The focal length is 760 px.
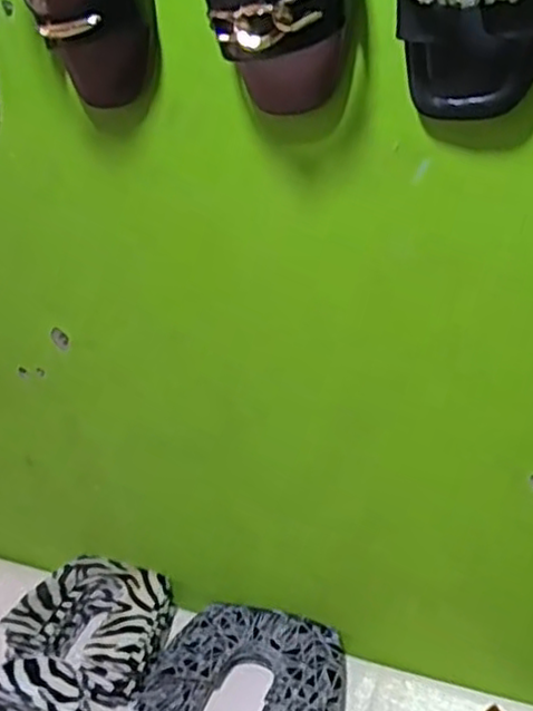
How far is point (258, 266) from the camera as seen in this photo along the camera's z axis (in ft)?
2.054

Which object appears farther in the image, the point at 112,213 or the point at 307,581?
the point at 307,581

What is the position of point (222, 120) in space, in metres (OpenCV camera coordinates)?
(-0.033, -0.175, 0.570)

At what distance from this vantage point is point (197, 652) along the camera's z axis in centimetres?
78.9

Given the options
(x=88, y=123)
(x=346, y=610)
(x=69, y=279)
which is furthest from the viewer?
(x=346, y=610)

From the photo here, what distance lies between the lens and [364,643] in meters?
0.780

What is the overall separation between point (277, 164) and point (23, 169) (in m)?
0.241

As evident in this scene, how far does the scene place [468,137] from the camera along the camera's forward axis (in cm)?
50.1

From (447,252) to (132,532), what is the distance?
1.709 ft

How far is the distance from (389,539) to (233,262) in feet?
0.978

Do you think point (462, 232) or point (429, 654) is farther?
point (429, 654)

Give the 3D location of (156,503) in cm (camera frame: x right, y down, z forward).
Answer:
(-12.2, 16.5, 85.1)

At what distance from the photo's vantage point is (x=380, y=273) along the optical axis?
0.592 m

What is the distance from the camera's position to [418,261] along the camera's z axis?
1.876ft

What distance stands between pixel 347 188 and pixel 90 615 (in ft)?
1.906

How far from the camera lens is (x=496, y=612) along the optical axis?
70.6 cm

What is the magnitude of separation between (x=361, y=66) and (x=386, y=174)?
74 millimetres

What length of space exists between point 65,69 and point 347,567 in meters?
0.512

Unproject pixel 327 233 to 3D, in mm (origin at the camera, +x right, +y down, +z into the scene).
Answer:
(47, -94, 588)

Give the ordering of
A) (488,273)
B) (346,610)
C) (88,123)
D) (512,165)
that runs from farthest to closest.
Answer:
(346,610), (88,123), (488,273), (512,165)

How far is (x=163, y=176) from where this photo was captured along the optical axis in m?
0.610

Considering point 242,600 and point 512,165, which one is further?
point 242,600

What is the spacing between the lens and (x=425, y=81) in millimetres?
486
